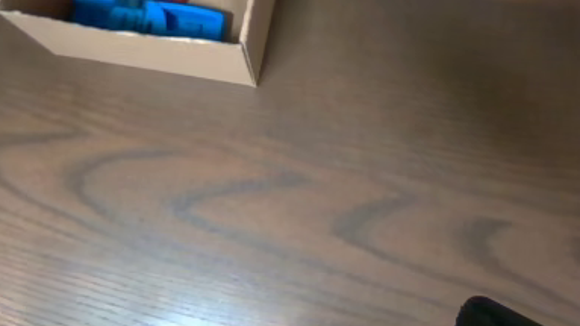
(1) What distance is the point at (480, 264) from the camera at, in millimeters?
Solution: Approximately 399 mm
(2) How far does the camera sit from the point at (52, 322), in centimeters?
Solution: Approximately 39.4 cm
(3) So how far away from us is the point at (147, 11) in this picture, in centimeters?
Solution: Approximately 40.1 cm
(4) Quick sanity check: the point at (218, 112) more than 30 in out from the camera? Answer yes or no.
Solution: No
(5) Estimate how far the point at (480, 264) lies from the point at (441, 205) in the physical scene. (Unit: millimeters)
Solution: Approximately 52 mm
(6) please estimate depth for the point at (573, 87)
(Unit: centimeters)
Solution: Approximately 41.8 cm
